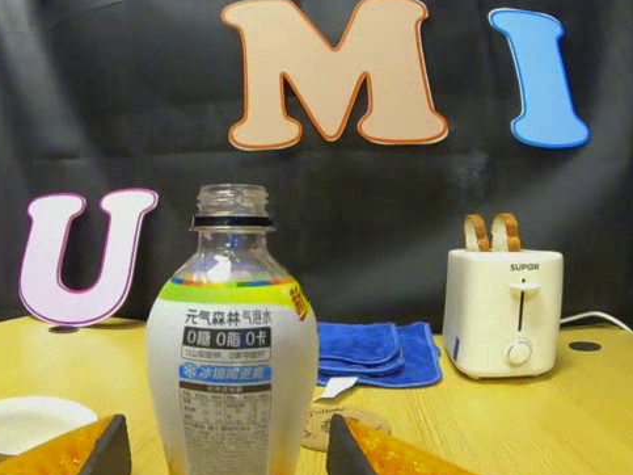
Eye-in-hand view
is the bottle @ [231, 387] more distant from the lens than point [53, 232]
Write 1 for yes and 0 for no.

0

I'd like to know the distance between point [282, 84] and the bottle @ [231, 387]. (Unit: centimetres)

roughly 67.1 cm

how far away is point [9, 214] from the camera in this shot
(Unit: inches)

roughly 26.4 in

